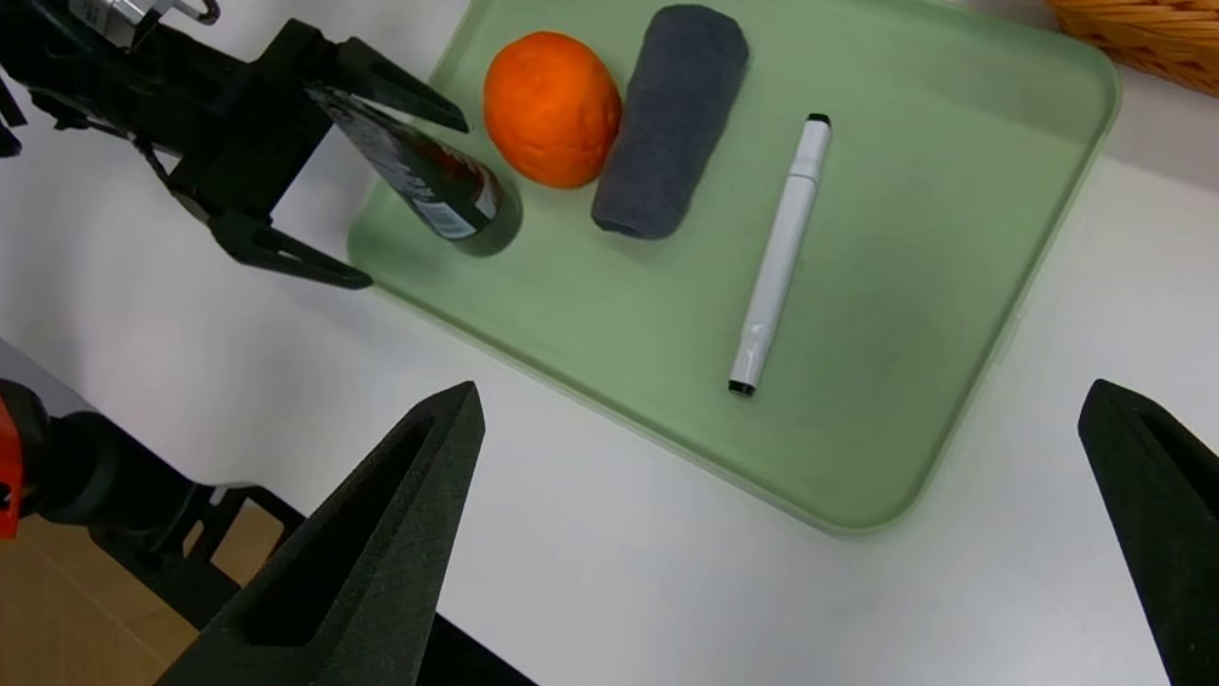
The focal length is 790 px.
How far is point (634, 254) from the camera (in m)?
0.437
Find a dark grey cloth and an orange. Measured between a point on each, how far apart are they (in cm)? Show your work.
Dark grey cloth: pixel (691, 64), depth ~ 39.5 cm
Orange: pixel (552, 94), depth ~ 39.0 cm
Gap in the image plane ~ 7.1 cm
Depth gap = 39.5 - 39.0 = 0.5 cm
Distance = sqrt(gap in the image plane**2 + depth gap**2) = sqrt(7.1**2 + 0.5**2) = 7.1 cm
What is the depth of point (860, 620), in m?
0.371
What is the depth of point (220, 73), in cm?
36.7
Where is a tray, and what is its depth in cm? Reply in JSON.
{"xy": [965, 98], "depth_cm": 39.9}
